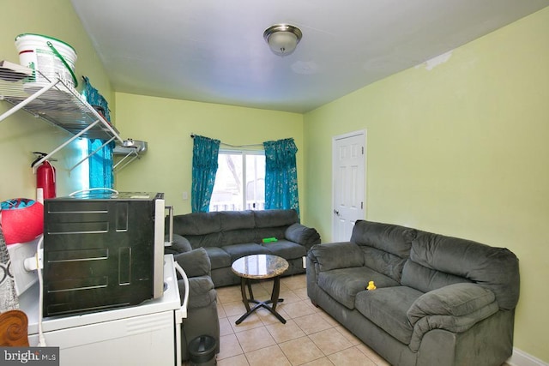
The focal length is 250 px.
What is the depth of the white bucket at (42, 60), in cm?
92.2
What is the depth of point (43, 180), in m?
1.238
